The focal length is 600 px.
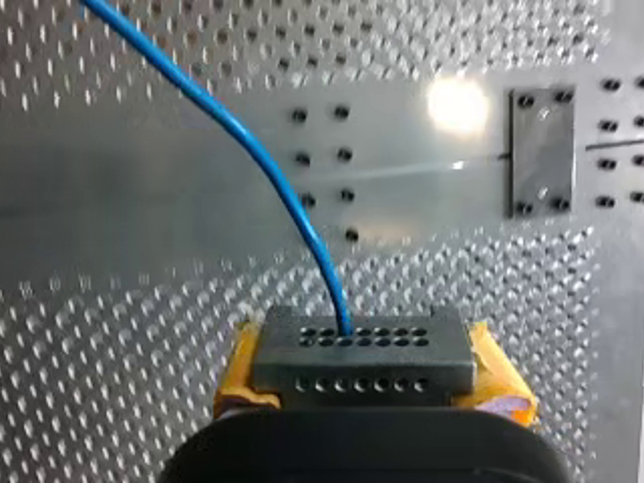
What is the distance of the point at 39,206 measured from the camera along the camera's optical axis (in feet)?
1.415

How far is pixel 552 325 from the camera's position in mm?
506

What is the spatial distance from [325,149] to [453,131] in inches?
3.89

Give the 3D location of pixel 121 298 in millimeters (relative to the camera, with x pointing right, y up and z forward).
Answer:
(-147, -42, 454)

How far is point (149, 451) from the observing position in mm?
485

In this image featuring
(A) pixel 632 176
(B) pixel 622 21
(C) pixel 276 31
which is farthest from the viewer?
(A) pixel 632 176

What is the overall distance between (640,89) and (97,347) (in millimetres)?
459

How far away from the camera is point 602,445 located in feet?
1.782

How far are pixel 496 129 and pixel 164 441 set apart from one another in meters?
0.356

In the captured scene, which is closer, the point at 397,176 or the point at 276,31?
the point at 276,31

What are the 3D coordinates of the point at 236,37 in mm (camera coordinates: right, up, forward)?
(-58, 138, 420)

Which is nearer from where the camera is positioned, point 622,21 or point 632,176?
point 622,21

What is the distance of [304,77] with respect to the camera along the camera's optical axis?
0.432 m

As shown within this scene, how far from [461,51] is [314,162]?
0.133 m

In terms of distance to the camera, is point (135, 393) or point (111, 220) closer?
point (111, 220)

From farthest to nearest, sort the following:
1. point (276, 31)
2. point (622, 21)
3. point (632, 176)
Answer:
point (632, 176) → point (622, 21) → point (276, 31)

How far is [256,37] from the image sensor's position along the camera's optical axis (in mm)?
422

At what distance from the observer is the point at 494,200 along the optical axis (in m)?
0.472

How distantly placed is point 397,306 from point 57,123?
0.919 ft

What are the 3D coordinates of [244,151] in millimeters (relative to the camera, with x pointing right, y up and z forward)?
(-55, 64, 440)

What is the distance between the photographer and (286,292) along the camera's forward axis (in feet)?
1.539

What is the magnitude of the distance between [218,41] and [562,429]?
1.421ft

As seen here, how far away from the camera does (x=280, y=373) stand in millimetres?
110
